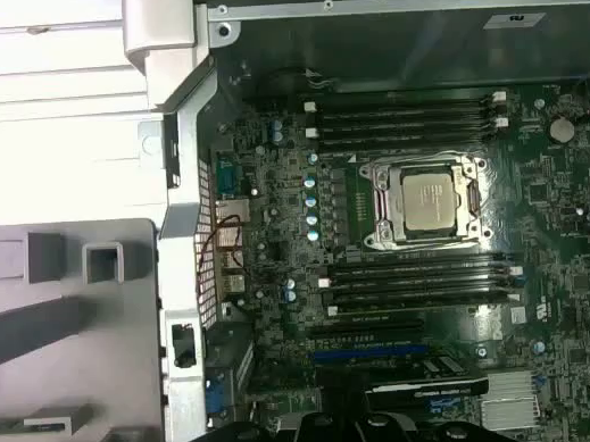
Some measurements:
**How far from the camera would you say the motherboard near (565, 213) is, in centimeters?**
~35.2 cm

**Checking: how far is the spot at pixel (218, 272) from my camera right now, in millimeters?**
~327 mm

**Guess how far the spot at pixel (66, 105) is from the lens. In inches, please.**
~15.0 in

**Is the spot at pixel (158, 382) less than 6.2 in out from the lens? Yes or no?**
No

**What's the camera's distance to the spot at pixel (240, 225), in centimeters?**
~32.9 cm

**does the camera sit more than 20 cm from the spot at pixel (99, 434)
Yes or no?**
Yes

